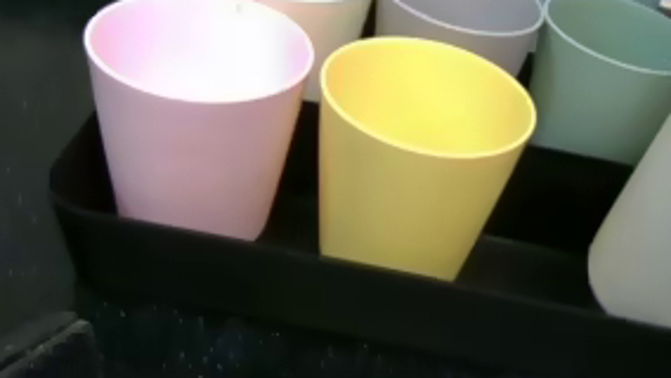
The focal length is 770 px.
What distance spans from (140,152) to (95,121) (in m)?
0.042

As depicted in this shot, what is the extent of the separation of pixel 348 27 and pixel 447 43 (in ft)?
0.144

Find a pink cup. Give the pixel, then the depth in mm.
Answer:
[199, 102], 243 mm

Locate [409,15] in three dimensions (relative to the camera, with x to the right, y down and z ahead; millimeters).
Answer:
(32, -74, 321)

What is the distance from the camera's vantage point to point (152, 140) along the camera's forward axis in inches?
10.03

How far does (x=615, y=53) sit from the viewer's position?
36.8 centimetres

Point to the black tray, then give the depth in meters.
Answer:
(393, 301), 0.267 meters

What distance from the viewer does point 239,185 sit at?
0.274m

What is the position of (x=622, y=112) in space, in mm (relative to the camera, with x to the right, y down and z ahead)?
(128, -34, 329)

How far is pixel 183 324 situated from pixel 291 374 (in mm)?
44

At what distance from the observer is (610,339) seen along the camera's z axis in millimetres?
263

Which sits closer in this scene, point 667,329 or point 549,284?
point 667,329

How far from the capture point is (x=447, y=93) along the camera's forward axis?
0.962 ft

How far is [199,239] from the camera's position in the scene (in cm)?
26.0

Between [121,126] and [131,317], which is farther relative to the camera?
[131,317]

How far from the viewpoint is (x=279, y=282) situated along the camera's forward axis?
0.269 metres

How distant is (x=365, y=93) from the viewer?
288mm

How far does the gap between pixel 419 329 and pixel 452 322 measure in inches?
0.50

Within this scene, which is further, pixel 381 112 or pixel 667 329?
pixel 381 112

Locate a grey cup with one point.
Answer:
(457, 12)

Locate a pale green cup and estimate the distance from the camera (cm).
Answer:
(617, 69), 31.5 cm
